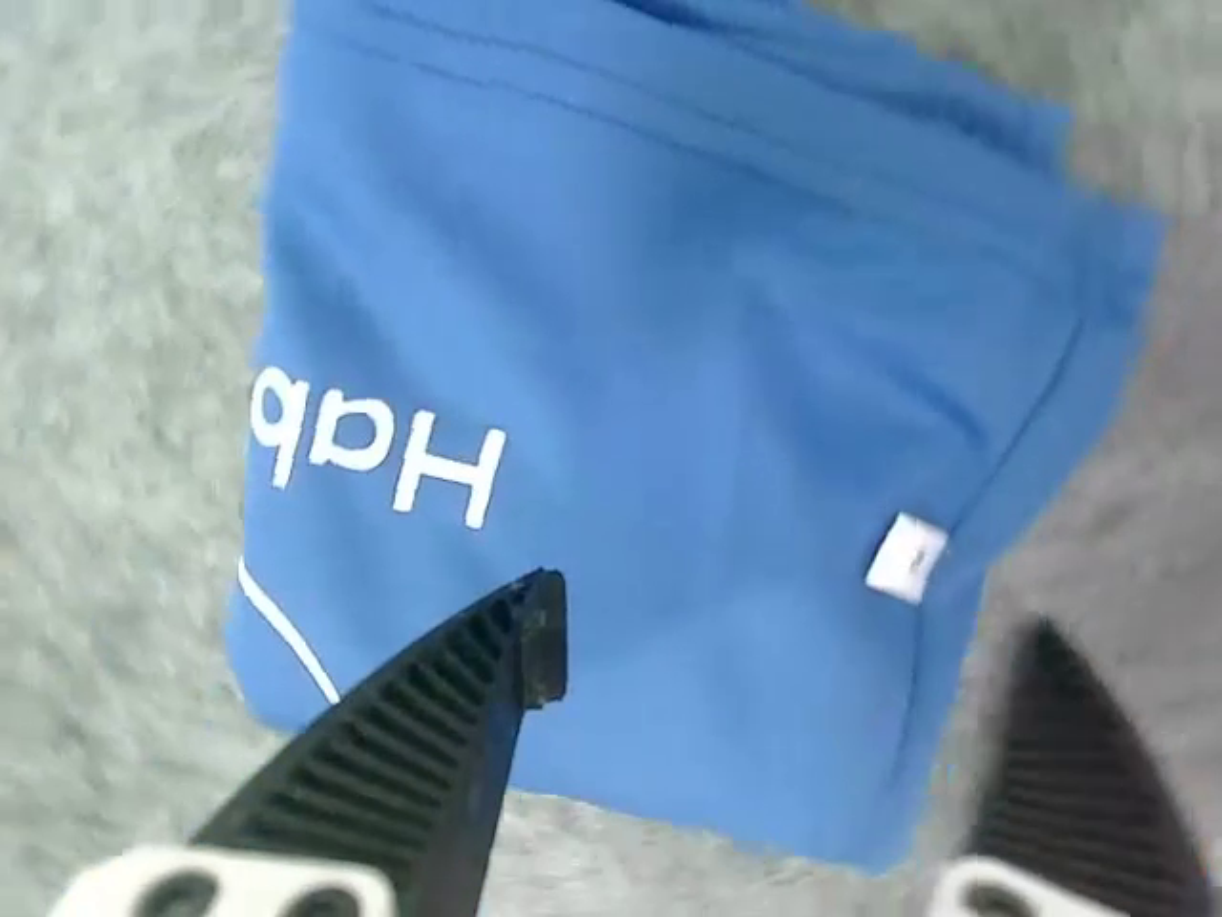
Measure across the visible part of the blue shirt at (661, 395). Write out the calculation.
Actual span ≈ 17.1 cm
Edges: (266, 300), (1056, 491)
Span in pixels = sqrt((1056 - 266)^2 + (491 - 300)^2) = 813 px
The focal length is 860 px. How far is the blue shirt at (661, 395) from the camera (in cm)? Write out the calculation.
Distance = focal length * actual span / span in pixels = 860 * 17.1 / 813 = 18.1 cm
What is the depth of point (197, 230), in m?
0.173
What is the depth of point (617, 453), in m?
0.185
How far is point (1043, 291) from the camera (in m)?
0.170
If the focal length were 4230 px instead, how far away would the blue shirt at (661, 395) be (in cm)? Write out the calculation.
Distance = focal length * actual span / span in pixels = 4230 * 17.1 / 813 = 89.0 cm
